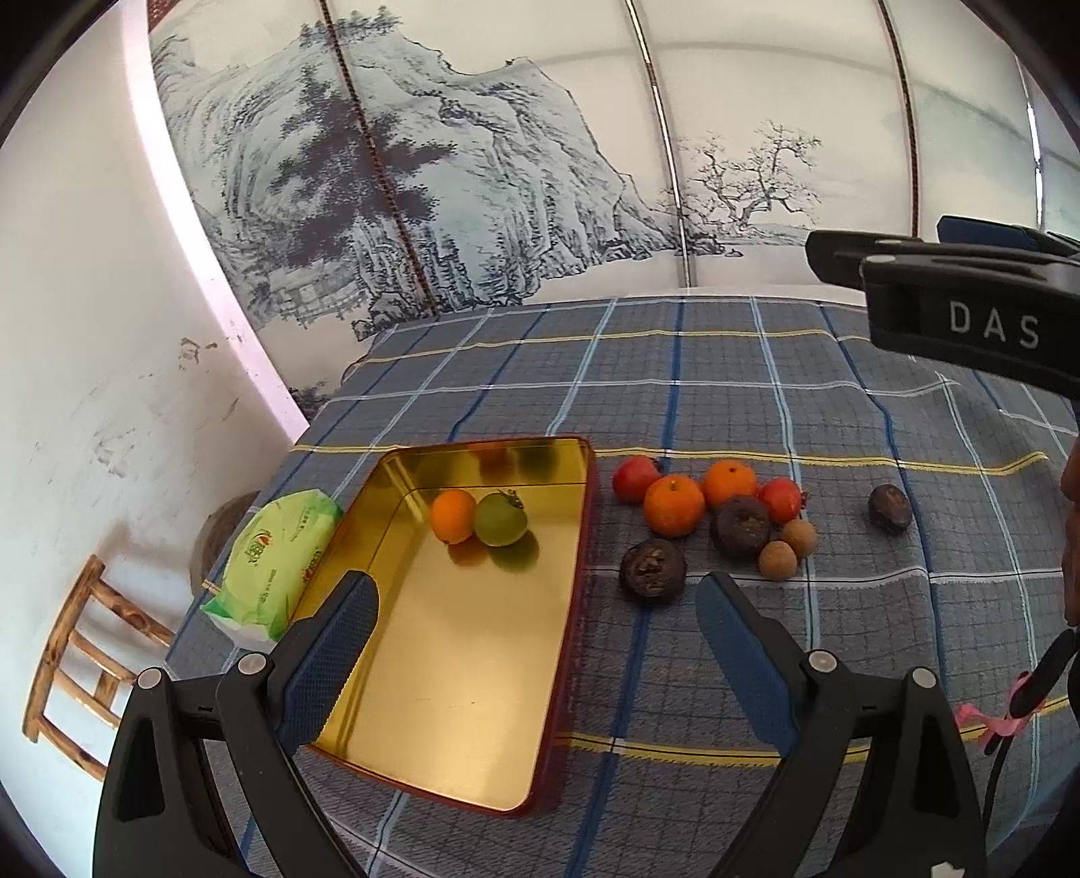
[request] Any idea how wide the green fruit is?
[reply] 1.4 inches, roughly.
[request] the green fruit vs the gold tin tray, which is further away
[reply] The green fruit is farther.
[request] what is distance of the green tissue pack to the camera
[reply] It's roughly 10.4 inches from the lens.
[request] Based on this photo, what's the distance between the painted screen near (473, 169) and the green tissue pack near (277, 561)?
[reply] I'd say 26.1 inches.
